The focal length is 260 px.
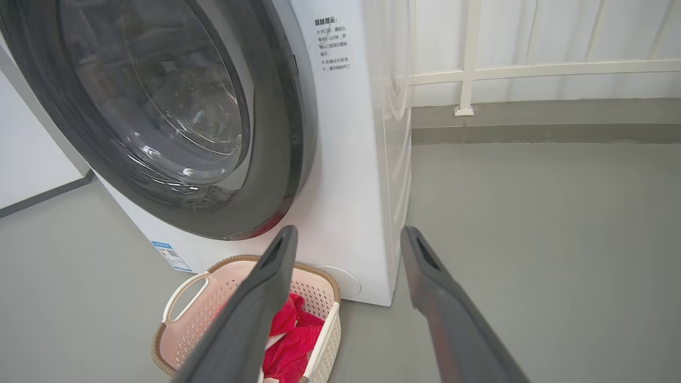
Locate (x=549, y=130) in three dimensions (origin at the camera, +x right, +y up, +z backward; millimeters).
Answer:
(745, 215, -899)

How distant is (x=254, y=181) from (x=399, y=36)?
325mm

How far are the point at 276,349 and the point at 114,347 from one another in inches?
17.28

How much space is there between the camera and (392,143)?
413 millimetres

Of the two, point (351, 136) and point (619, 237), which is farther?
point (619, 237)

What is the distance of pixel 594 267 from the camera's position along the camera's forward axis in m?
0.512

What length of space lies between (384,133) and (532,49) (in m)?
0.953

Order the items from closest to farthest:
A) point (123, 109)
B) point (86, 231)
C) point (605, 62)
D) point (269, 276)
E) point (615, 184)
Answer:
point (269, 276) → point (123, 109) → point (615, 184) → point (605, 62) → point (86, 231)

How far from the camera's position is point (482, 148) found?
3.202ft

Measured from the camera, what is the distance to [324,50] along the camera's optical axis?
0.866 ft

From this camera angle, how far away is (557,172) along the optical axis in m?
0.783

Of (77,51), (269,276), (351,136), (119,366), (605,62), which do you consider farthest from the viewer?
(605,62)

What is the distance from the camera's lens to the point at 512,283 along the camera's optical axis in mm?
524

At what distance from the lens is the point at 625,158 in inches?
30.47

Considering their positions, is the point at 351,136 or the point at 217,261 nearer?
the point at 351,136

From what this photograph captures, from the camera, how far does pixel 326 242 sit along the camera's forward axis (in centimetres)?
44.4

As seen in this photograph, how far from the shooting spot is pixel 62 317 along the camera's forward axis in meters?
0.671

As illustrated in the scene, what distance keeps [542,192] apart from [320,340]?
73.8 centimetres

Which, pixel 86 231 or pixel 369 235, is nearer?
pixel 369 235

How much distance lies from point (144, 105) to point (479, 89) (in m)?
1.164

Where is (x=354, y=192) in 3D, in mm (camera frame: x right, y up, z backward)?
(21, -3, -362)

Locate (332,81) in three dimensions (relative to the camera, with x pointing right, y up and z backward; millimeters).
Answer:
(-6, 118, -281)

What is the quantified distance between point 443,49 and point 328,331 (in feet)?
3.502
